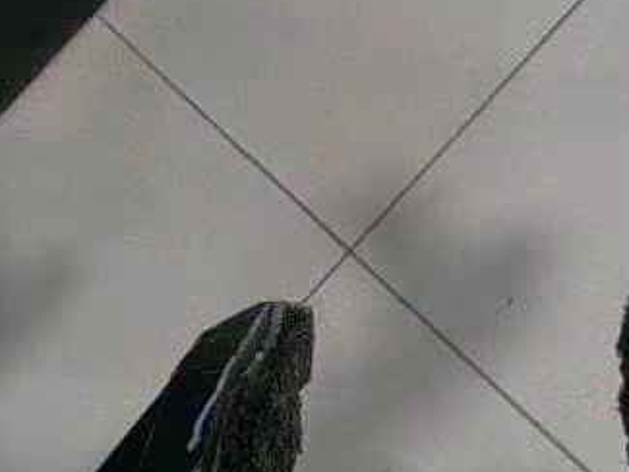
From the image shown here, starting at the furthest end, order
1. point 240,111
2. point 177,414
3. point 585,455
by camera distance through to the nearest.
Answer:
point 240,111 → point 585,455 → point 177,414

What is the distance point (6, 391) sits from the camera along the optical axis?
2.717ft

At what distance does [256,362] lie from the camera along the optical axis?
0.314ft

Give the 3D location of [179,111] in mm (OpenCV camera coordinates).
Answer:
(-143, -135, 848)

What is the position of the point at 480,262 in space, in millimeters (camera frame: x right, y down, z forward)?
(150, 22, 696)

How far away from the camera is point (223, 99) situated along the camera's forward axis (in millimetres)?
824

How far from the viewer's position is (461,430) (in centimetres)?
66.1

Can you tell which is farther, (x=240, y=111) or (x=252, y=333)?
(x=240, y=111)

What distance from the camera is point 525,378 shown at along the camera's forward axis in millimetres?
656

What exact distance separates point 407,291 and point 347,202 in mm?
105

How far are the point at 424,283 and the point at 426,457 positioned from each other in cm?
15.2

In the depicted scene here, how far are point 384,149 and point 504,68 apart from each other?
5.42 inches

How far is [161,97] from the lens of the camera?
85.9 cm

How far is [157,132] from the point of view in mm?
850

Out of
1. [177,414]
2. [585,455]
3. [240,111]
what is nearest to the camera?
[177,414]

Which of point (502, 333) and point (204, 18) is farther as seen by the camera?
point (204, 18)

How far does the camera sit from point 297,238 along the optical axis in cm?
75.5

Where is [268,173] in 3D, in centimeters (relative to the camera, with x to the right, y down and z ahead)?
(-4.5, -6.4, 78.1)

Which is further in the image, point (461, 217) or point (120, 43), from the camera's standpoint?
point (120, 43)

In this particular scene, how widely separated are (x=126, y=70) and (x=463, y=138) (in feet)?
1.274

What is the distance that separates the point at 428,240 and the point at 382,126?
0.124 meters

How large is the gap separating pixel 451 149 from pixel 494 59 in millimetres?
99

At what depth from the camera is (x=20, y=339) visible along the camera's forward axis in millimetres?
833
